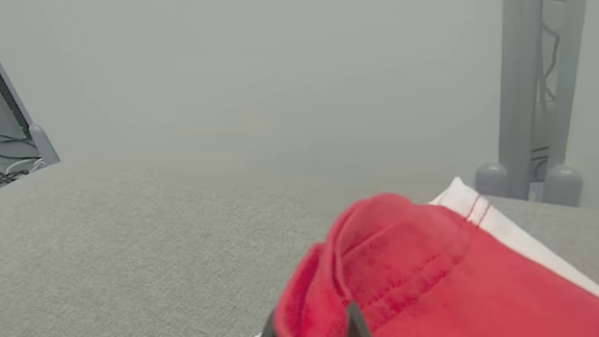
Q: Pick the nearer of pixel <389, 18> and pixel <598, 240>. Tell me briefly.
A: Looks like pixel <598, 240>.
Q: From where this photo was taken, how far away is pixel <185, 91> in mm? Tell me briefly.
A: About 826 mm from the camera.
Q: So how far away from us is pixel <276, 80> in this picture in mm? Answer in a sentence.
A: It's 738 mm away.
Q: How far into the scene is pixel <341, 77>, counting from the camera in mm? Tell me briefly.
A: Close to 685 mm.
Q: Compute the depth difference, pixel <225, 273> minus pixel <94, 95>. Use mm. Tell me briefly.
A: -619 mm.
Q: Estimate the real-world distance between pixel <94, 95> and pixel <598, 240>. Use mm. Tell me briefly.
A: Just about 847 mm.
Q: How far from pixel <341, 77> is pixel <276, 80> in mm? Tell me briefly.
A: Close to 101 mm.
